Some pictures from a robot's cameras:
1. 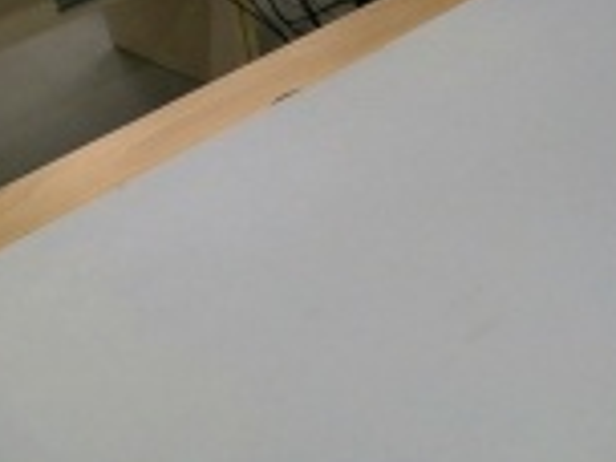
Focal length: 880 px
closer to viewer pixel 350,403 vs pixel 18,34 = pixel 350,403
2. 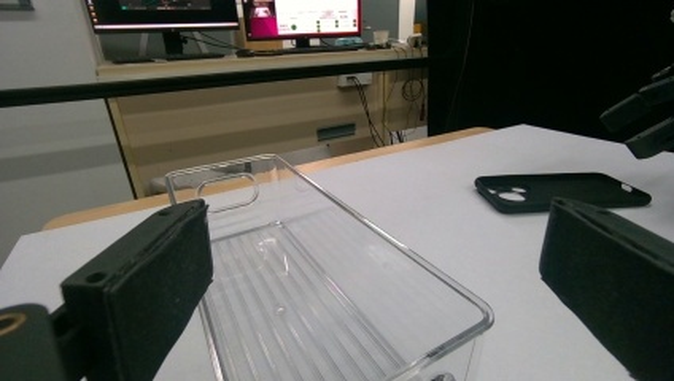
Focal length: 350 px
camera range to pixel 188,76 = 1.020 m
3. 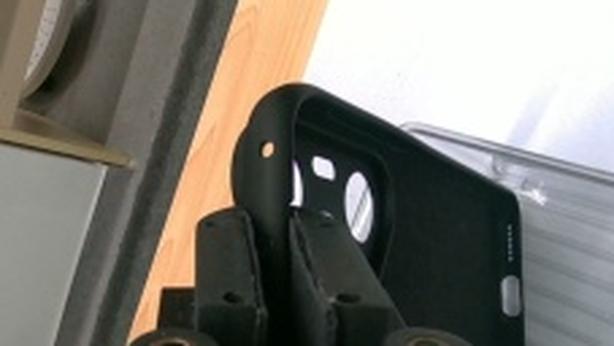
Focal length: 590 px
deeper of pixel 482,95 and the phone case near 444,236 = pixel 482,95
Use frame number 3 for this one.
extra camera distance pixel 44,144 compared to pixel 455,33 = 0.974 m
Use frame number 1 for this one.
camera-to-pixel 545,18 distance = 0.568 m
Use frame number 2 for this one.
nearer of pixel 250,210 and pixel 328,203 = pixel 328,203
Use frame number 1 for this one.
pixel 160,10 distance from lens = 1.958 m
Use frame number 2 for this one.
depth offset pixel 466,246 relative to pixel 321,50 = -1.455 m
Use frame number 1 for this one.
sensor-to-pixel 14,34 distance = 1.448 m
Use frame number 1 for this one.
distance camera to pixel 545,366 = 0.331 m
